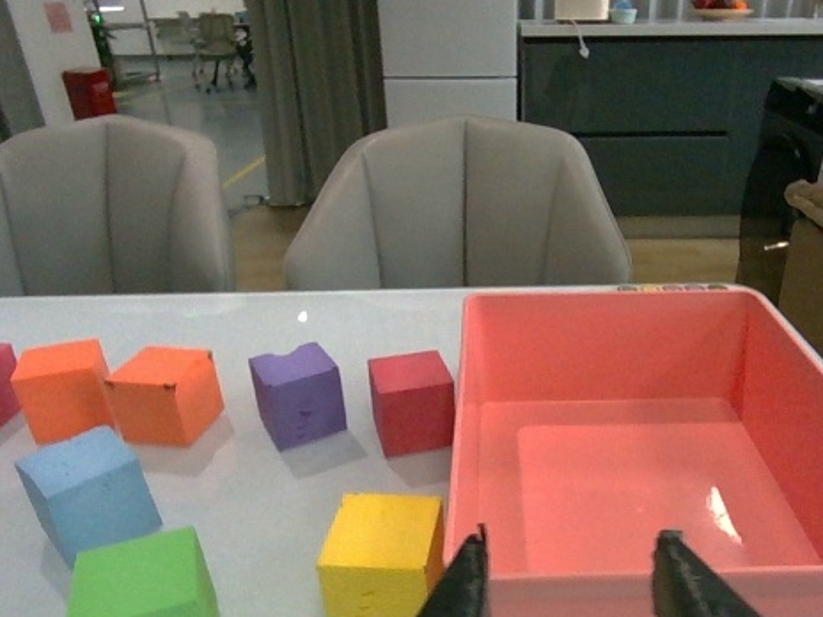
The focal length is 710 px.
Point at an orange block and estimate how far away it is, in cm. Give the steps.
Location: (165, 394)
Endpoints: (109, 396), (220, 396)
Size in the image = 220 - 109 = 111 px
Physical size ≈ 8.7 cm
Distance = focal length × physical size / size in the image = 710 × 8.7 / 111 = 55.6 cm
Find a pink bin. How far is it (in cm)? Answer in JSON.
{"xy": [621, 417], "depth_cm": 60.9}
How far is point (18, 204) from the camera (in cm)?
103.6
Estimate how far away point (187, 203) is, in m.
0.978
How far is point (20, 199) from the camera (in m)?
1.033
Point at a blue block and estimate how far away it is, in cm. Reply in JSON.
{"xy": [86, 486], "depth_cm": 44.3}
